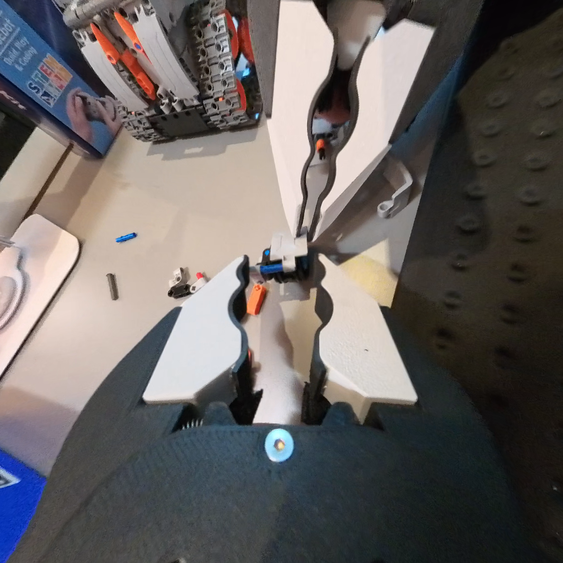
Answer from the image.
(1) Which is the far one, the point at (56, 293) or the point at (413, 164)?
Solution: the point at (56, 293)
(2) Give an estimate of the distance between the point at (413, 164) and the point at (352, 234).
Solution: 6.8 cm
(3) So how far away from us is the point at (374, 281) in this picture?
Solution: 15.9 cm
(4) What's the distance to the point at (384, 337) from the camera position?
Solution: 7.9 cm
(5) What's the length of the vector from the point at (384, 337) to the point at (219, 112)?
Solution: 24.9 cm
(6) From the camera's point of view, is the point at (352, 234) or the point at (219, 112) farther away?
Solution: the point at (219, 112)
(7) What is the depth value of the point at (553, 279)?
Solution: 11.2 cm
(8) Estimate the distance that separates the point at (374, 281) and the point at (56, 293).
Solution: 34.3 cm
